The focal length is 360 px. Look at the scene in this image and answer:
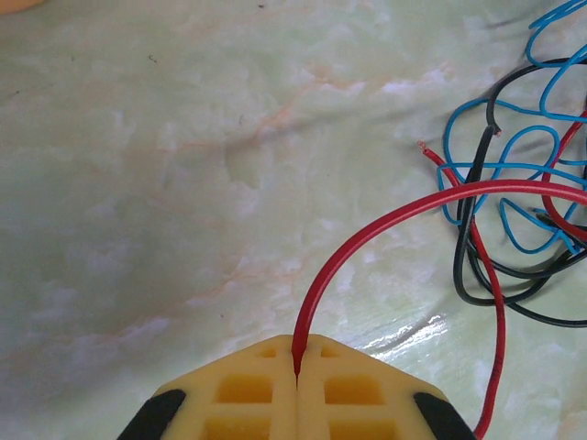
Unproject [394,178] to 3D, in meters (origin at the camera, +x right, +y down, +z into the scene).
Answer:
(0.047, -0.019, 0.167)

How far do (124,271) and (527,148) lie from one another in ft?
0.661

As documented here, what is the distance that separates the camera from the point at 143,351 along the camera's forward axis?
0.136 meters

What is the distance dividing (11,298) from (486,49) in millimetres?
238

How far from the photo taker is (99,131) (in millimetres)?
138

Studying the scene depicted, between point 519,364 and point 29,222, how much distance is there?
22.4cm

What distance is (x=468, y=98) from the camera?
0.590 ft

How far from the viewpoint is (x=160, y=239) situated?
0.460 ft

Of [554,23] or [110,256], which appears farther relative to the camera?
[554,23]

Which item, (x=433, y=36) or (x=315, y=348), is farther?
(x=433, y=36)

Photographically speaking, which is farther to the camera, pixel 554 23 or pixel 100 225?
pixel 554 23

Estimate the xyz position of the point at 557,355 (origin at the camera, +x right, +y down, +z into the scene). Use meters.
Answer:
(0.134, 0.069, 0.181)

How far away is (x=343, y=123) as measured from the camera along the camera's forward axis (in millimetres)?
163

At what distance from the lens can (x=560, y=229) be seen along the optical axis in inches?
7.01

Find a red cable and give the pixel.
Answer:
(357, 239)

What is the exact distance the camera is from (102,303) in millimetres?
134

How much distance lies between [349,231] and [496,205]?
3.16 inches

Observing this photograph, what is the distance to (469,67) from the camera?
0.594 feet
